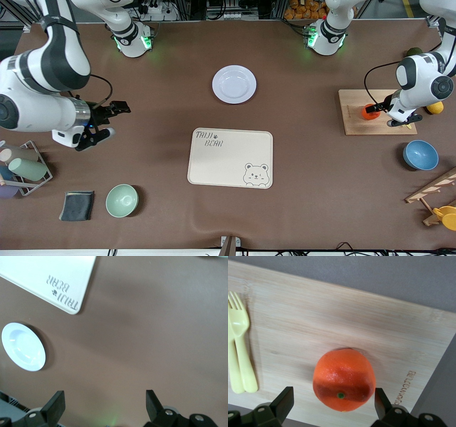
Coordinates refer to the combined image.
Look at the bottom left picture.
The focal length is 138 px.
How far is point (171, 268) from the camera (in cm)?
34.6
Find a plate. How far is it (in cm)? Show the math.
Pixel: (23, 347)
Edges: (6, 325), (41, 368)
Apparent size = √((41 − 6)² + (368 − 325)²) = 55 px
Actual size ≈ 21.9 cm
Depth = focal length × actual size / apparent size = 138 × 21.9 / 55 = 54.9 cm
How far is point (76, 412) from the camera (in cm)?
68.4
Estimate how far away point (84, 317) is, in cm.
47.1
